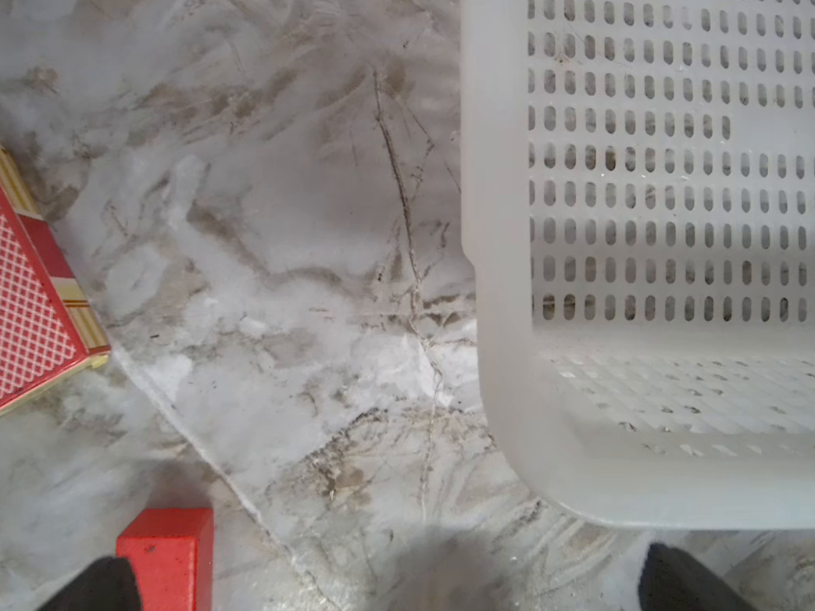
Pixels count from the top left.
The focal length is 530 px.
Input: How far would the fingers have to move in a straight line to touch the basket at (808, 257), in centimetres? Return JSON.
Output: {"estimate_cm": 24.9}
